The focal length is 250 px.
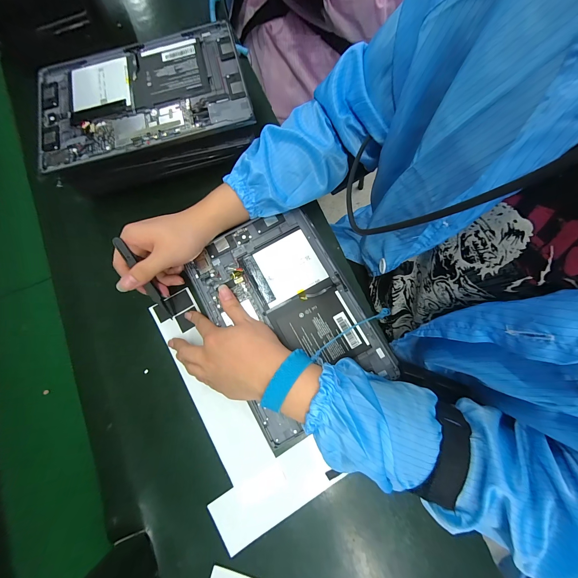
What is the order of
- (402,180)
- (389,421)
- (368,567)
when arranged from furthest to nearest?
(368,567) > (402,180) > (389,421)

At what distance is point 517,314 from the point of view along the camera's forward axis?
0.17 m

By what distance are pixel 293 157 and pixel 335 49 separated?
0.42 m

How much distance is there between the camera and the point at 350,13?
401 millimetres

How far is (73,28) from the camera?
426 mm

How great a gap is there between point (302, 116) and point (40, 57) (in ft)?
1.70

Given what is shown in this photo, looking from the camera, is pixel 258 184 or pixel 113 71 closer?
pixel 258 184

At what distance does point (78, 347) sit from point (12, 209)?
0.26 metres

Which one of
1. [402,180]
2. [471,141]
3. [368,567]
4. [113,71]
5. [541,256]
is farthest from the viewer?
[113,71]

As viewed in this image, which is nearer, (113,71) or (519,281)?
(519,281)

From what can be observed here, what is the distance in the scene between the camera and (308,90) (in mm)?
575

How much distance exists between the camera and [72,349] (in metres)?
0.35

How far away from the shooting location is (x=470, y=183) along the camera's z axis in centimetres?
19.1

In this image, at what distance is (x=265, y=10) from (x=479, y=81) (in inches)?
22.59

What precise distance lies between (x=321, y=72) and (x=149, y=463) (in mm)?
769

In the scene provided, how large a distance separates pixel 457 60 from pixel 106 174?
1.264ft

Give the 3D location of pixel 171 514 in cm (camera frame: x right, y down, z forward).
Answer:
(-13.5, 26.0, 29.0)

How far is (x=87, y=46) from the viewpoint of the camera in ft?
1.48

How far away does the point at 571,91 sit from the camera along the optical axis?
12.8 centimetres

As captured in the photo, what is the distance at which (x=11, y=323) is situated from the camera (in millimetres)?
362

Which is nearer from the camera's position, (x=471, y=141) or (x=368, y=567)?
(x=471, y=141)

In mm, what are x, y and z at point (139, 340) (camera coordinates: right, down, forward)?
(-203, 69, 340)

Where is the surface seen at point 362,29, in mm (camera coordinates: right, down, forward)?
(123, -433, 420)
